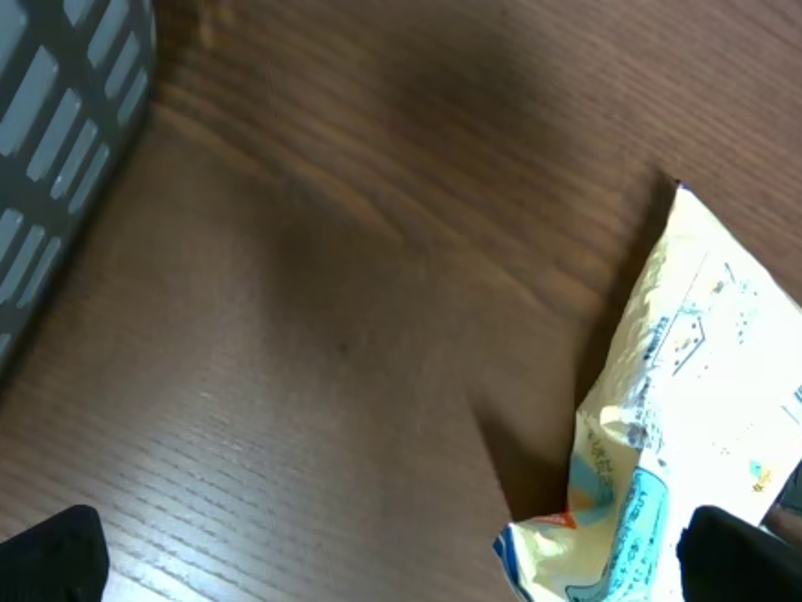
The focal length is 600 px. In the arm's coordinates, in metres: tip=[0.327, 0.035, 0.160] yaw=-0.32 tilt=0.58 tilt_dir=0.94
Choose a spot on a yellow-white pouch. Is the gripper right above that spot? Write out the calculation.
Yellow-white pouch: pixel (727, 377)
Spot straight below the gripper: (310, 442)
Gap right in the image ≈ 0.170 m
Gap up in the image ≈ 0.029 m
Image right, in the arm's axes = (cos(yaw), sin(yaw)) = (cos(-0.32), sin(-0.32)) = (0.949, -0.315)
Image up, in the arm's axes = (-sin(yaw), cos(yaw)) = (0.315, 0.949)
Move = gap right * image right + gap up * image up = 0.170 * (0.949, -0.315) + 0.029 * (0.315, 0.949) = (0.170, -0.026) m
New position = tip + move = (0.327, 0.035) + (0.170, -0.026) = (0.497, 0.009) m
Distance to move = sqrt(0.170^2 + (-0.026)^2) = 0.172 m
Lined up (within 0.02 m)? 0.172 >= 0.02, so no
